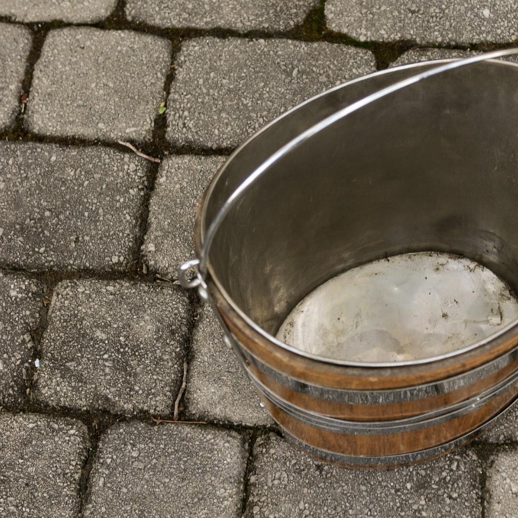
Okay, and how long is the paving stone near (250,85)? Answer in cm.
Approximately 21.9 centimeters.
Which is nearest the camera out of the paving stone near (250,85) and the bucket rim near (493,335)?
The bucket rim.
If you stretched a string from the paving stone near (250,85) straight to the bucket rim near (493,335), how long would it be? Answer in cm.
Approximately 52.6 centimeters.
